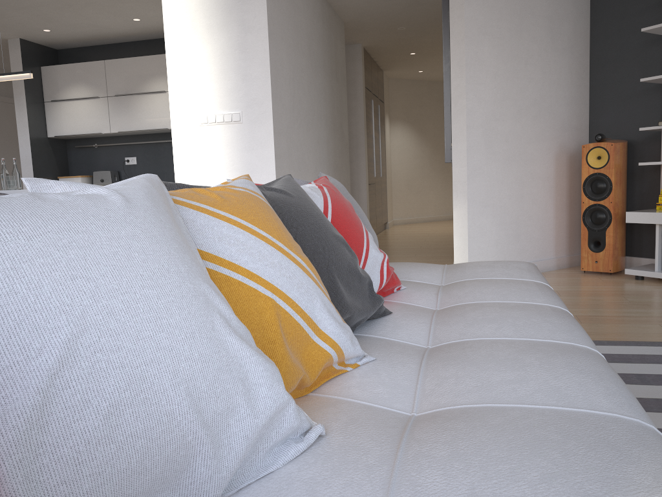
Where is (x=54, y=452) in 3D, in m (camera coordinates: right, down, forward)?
(-0.25, 0.19, 0.53)

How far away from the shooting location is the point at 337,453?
2.62 ft

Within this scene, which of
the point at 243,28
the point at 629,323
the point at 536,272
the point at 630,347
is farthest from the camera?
the point at 243,28

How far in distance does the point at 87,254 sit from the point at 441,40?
7236mm

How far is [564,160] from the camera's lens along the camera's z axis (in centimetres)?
475

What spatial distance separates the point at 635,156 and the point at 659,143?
0.20m

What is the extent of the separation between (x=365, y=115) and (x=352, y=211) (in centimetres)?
578

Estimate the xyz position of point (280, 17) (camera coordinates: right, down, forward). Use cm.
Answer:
(-36, -162, 403)

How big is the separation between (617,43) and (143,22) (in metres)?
4.43

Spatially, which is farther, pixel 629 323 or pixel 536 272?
pixel 629 323

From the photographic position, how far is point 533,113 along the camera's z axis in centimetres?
450

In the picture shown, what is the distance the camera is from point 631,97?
14.9 ft

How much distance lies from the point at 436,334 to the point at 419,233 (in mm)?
6906

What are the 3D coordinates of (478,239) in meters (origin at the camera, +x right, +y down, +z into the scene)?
(1.11, -0.07, 4.29)

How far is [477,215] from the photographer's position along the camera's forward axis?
168 inches

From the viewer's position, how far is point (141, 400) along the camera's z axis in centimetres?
60

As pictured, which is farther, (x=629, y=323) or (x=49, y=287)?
(x=629, y=323)

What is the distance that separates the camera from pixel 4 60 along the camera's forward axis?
285 inches

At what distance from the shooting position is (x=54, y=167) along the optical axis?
6.73 m

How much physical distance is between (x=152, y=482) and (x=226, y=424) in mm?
111

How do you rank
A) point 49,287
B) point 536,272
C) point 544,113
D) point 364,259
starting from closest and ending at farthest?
point 49,287 → point 364,259 → point 536,272 → point 544,113

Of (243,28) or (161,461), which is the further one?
(243,28)

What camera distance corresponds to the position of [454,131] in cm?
424
